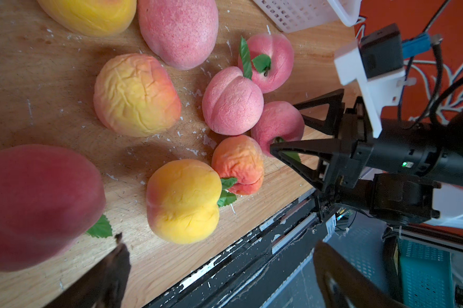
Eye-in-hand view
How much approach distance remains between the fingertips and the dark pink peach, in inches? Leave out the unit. 0.5
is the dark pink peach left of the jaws Yes.
